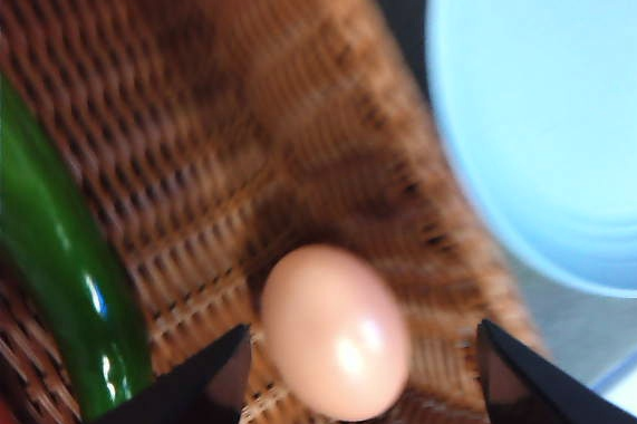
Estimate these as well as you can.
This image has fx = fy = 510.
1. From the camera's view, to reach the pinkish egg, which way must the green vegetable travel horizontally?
right
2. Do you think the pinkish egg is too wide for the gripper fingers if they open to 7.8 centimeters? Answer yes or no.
No.
